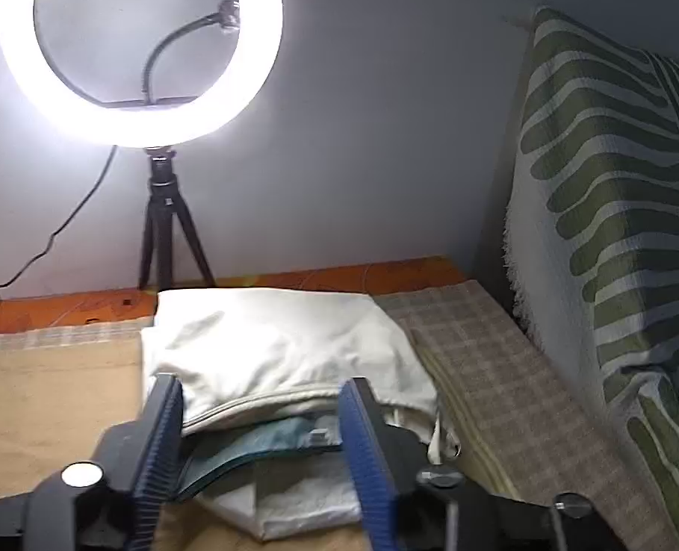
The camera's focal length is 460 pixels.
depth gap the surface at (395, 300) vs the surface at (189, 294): 18.0 cm.
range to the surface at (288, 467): 34.2 cm.
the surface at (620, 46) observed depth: 59.5 cm.
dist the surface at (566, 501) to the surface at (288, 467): 30.2 cm.
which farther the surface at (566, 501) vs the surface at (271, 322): The surface at (271, 322).
